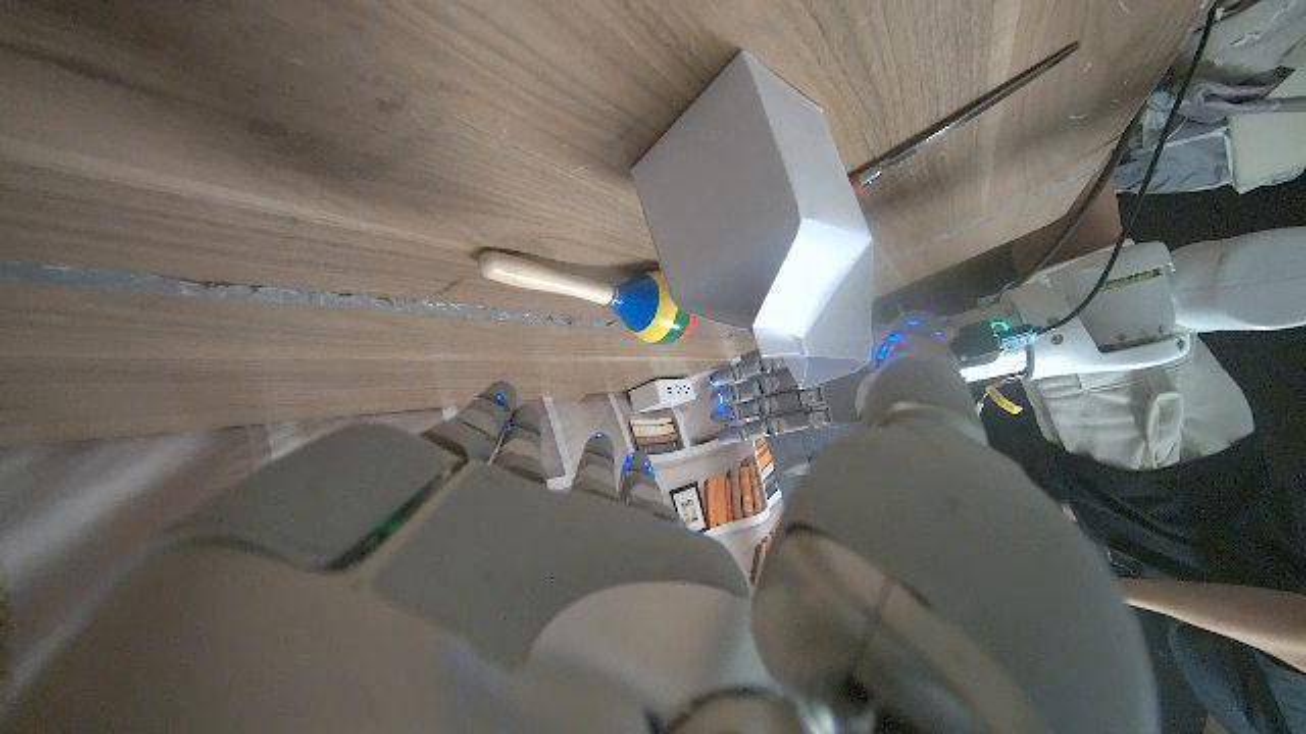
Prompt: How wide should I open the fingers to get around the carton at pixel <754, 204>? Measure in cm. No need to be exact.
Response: 9 centimeters

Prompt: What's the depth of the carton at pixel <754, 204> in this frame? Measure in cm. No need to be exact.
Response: 18 centimeters

